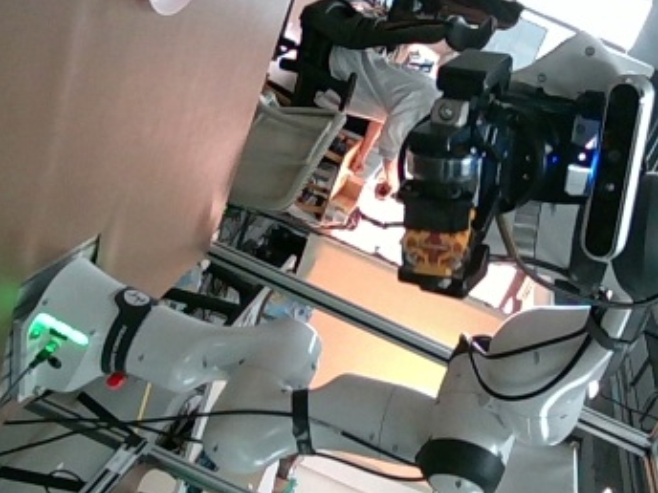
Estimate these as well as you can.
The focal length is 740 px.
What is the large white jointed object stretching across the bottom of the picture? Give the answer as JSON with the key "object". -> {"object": "robot arm"}
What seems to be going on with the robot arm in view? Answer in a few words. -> Arm idle, gripper holding nothing obvious
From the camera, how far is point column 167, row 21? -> 109.5 cm
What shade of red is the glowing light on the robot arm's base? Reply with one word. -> Green
